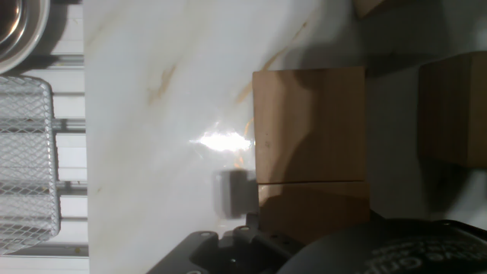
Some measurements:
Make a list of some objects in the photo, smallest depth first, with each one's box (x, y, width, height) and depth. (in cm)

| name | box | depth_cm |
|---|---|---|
| brown wooden block | [253, 67, 112, 116] | 18.2 |
| brown wooden block | [259, 182, 111, 62] | 18.4 |
| brown wooden block | [418, 52, 69, 115] | 19.6 |
| round metal bowl | [0, 0, 50, 74] | 22.5 |
| silver wire mesh basket | [0, 76, 59, 179] | 25.0 |

